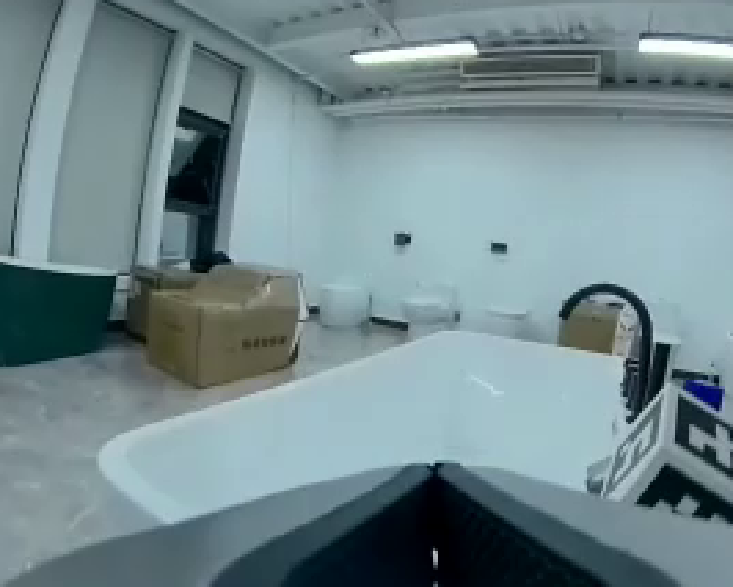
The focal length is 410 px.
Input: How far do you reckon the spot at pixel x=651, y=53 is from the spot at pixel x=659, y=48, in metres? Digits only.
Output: 0.84
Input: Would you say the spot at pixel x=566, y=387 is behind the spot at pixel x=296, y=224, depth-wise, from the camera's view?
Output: no
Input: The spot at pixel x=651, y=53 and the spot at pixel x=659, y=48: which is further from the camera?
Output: spot at pixel x=651, y=53
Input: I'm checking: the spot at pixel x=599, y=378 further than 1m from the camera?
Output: yes
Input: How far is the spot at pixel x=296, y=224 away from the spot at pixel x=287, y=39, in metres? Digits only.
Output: 1.99
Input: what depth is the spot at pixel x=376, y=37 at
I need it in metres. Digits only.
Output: 3.24
